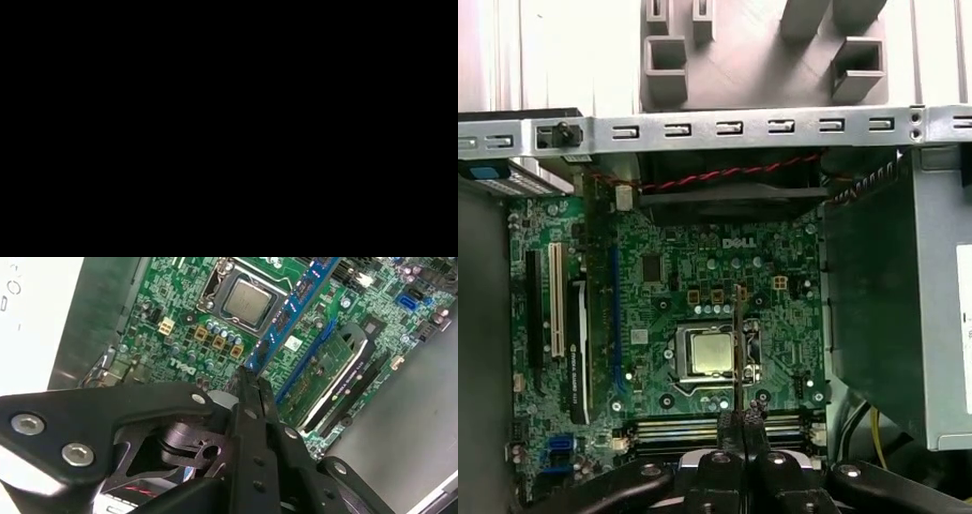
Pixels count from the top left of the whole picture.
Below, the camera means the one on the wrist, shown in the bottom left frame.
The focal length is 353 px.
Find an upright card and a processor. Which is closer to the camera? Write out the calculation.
Upright card: at (336, 373), depth ≈ 26.4 cm
Processor: at (251, 297), depth ≈ 30.0 cm
Depths: 26.4 < 30.0
Answer: upright card
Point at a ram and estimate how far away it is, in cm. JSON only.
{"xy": [300, 292], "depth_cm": 17.5}
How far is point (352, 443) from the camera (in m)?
0.356
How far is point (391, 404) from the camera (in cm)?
32.5
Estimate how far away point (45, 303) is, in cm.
17.2
